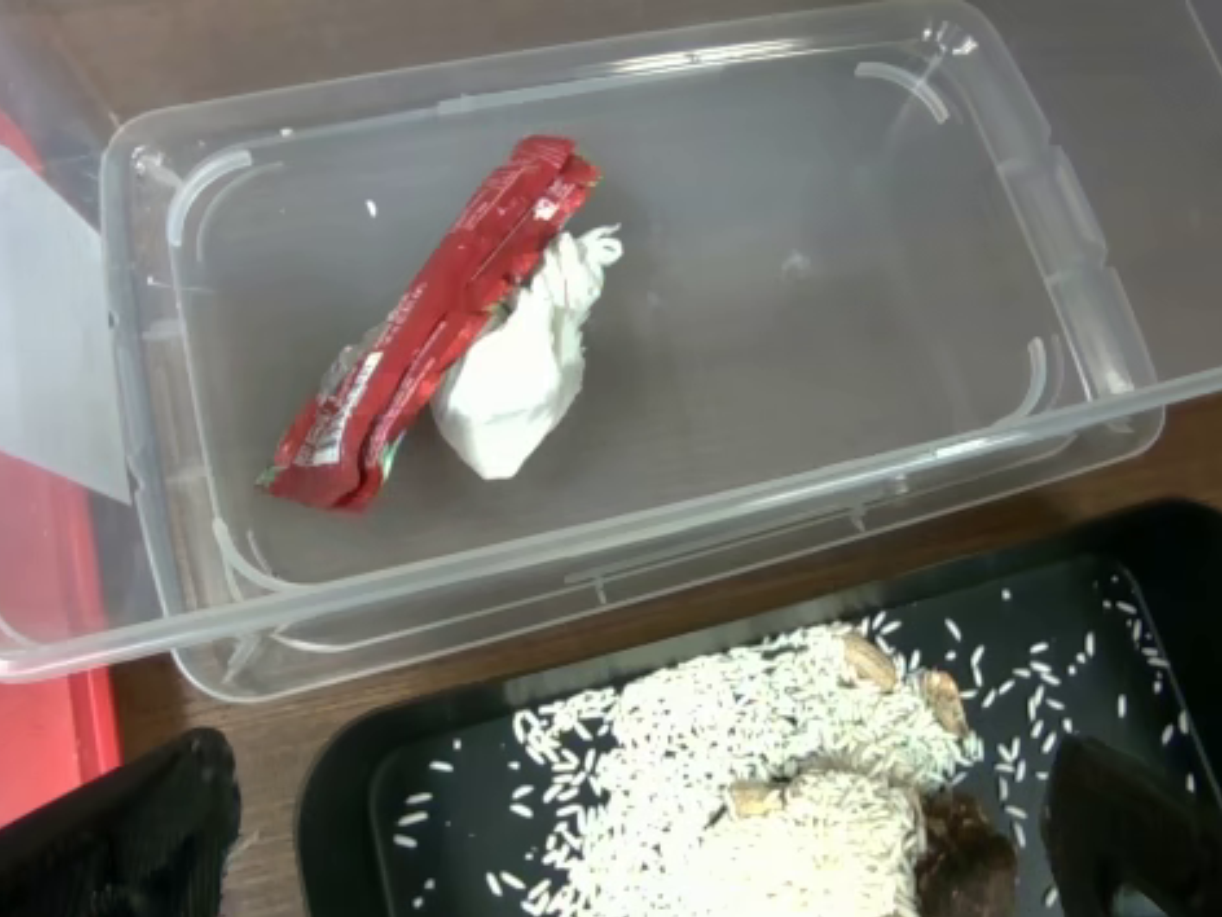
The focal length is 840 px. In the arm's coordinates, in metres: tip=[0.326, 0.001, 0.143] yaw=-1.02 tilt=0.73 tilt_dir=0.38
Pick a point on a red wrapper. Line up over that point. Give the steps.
Red wrapper: pixel (332, 457)
Spot straight below the gripper: (561, 738)
Offset right in the picture ≈ -0.061 m
Offset up in the picture ≈ 0.068 m
Picture right, in the arm's axes = (cos(yaw), sin(yaw)) = (cos(-1.02), sin(-1.02)) = (0.523, -0.852)
Picture up, in the arm's axes = (-sin(yaw), cos(yaw)) = (0.852, 0.523)
Move = offset right × picture right + offset up × picture up = -0.061 × (0.523, -0.852) + 0.068 × (0.852, 0.523) = (0.026, 0.088) m
Target = tip + move = (0.326, 0.001) + (0.026, 0.088) = (0.352, 0.089) m
Distance to move = √(0.026² + 0.088²) = 0.092 m
Lined up already (within 0.02 m)? 0.092 ≥ 0.02, so no
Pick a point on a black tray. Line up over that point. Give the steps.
Black tray: pixel (1155, 573)
Spot straight below the gripper: (561, 738)
Offset right in the picture ≈ 0.184 m
Offset up in the picture ≈ 0.050 m
Picture right, in the arm's axes = (cos(yaw), sin(yaw)) = (cos(-1.02), sin(-1.02)) = (0.523, -0.852)
Picture up, in the arm's axes = (-sin(yaw), cos(yaw)) = (0.852, 0.523)
Move = offset right × picture right + offset up × picture up = 0.184 × (0.523, -0.852) + 0.050 × (0.852, 0.523) = (0.139, -0.131) m
Target = tip + move = (0.326, 0.001) + (0.139, -0.131) = (0.465, -0.130) m
Distance to move = √(0.139² + (-0.131)²) = 0.191 m
Lined up already (within 0.02 m)? 0.191 ≥ 0.02, so no
